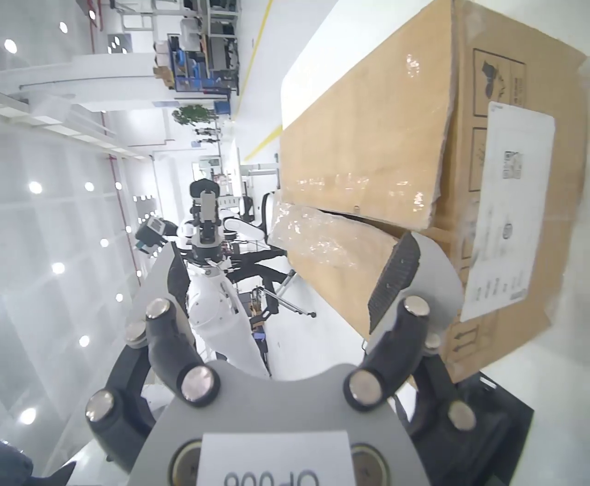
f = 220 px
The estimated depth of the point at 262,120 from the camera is 3.22m.
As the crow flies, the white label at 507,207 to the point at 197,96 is 6.08m.
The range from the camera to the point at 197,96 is 4.87m.
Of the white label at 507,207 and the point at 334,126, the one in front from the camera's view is the white label at 507,207.
